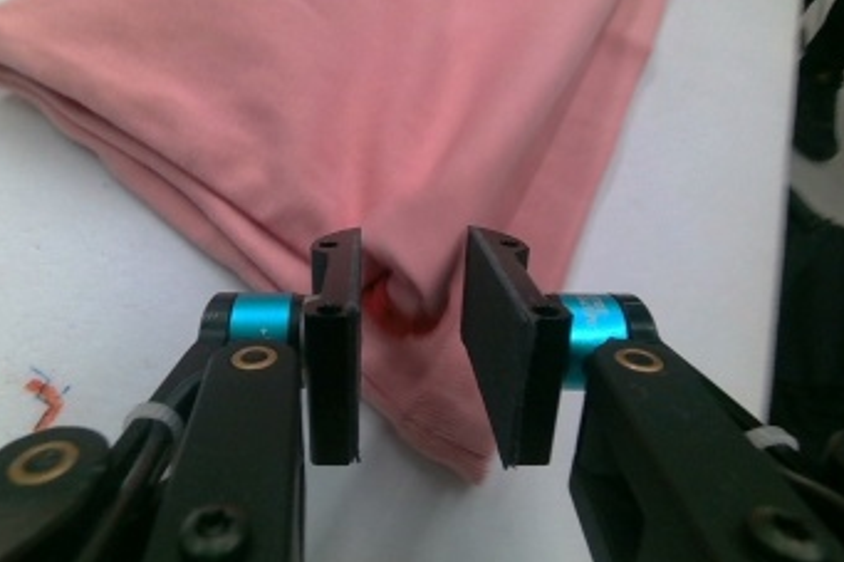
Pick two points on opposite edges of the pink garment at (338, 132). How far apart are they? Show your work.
Actual size ≈ 16.3 cm
Edge pixels: (13, 0), (580, 230)
Size in pixels = √((580 − 13)² + (230 − 0)²) = 612 px
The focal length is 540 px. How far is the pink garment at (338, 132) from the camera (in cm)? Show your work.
Distance from the camera = focal length × actual size / size in pixels = 540 × 16.3 / 612 = 14.4 cm
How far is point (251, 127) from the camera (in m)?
0.132
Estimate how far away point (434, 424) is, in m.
0.112
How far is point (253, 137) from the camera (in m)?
0.130
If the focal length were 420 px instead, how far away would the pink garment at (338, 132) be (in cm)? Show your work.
Distance from the camera = focal length × actual size / size in pixels = 420 × 16.3 / 612 = 11.2 cm
